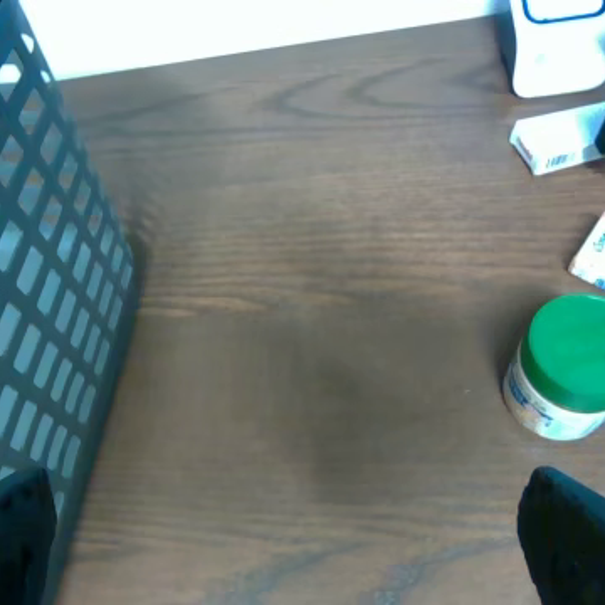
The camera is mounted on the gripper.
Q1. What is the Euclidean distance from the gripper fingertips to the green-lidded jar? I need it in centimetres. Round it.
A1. 27 cm

